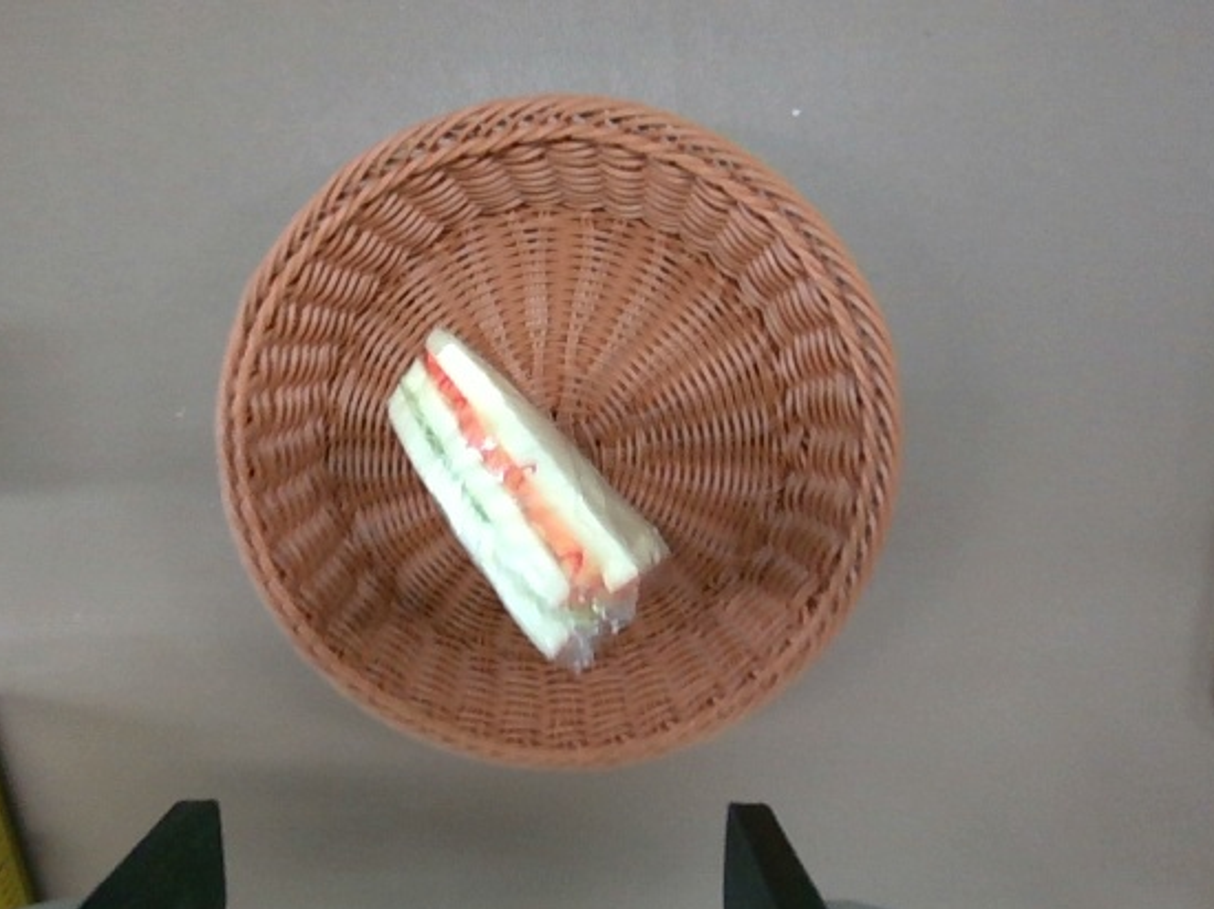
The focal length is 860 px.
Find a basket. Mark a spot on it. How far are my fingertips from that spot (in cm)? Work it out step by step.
Where the fingertips would meet: at (481, 815), depth ≈ 16.3 cm
Basket: at (760, 332), depth ≈ 38.7 cm
Ahead = object depth - fingertip depth = 38.7 - 16.3 = 22.4 cm
Right of the fingertips ≈ 11.0 cm
Down from the fingertips ≈ -14.7 cm
Total distance = sqrt(ahead^2 + right^2 + down^2) = sqrt(22.4^2 + 11.0^2 + (-14.7)^2) = 29.0 cm
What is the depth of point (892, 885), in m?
0.494
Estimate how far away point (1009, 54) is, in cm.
36.2
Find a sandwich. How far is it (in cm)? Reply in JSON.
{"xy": [522, 499], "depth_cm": 32.1}
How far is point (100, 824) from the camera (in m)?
0.499
